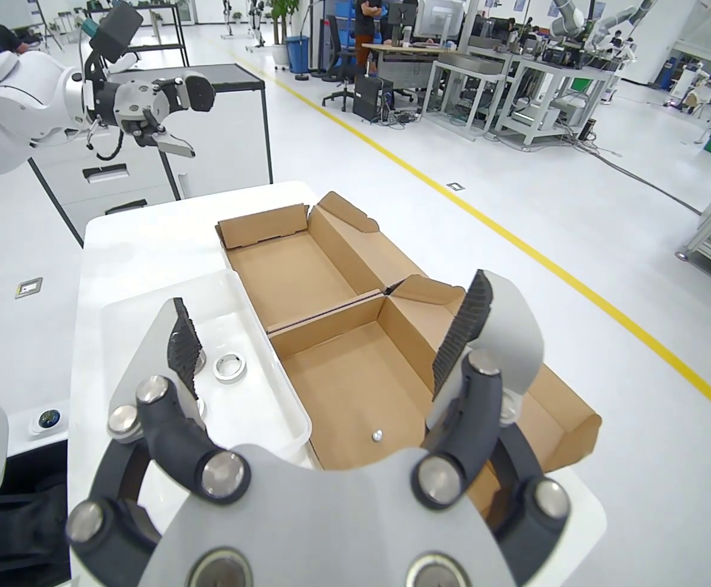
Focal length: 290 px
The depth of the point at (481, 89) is 308 cm.
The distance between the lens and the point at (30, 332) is 116 cm.
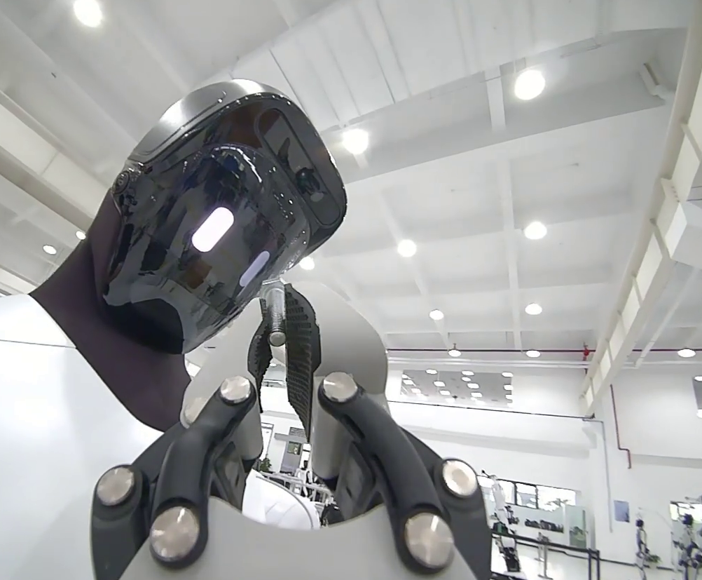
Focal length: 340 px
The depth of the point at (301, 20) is 291 cm.
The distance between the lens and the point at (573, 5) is 313 cm.
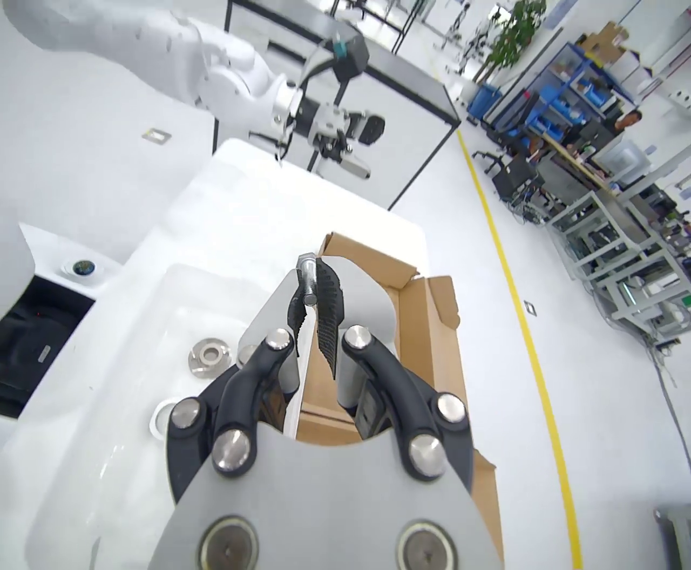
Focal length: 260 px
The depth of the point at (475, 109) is 482 cm.
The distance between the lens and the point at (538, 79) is 386 cm.
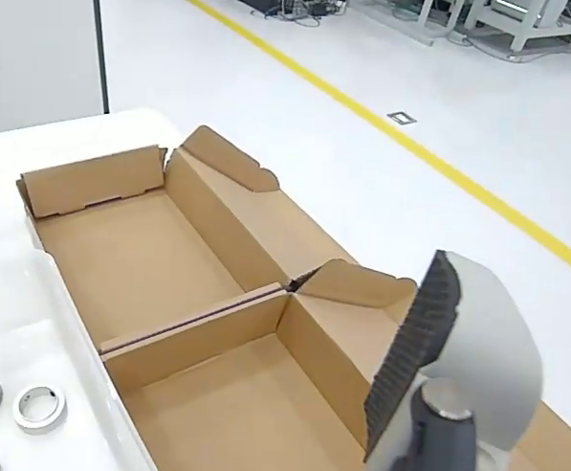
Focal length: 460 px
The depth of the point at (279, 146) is 220 cm.
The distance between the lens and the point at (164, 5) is 354 cm.
